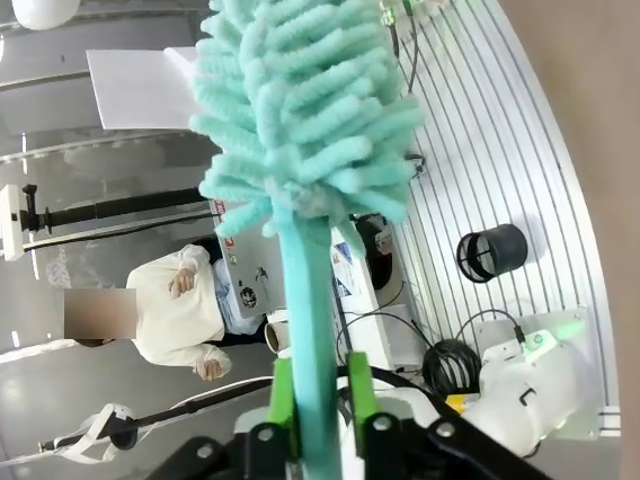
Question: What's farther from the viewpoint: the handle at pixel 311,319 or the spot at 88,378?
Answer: spot at 88,378

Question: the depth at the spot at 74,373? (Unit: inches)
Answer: 77.1

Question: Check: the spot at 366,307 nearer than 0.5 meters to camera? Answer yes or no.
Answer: no

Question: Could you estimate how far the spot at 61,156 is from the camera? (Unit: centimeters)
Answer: 227.5

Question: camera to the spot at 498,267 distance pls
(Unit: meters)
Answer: 0.602

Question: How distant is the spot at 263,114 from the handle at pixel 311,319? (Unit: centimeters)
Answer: 6.4

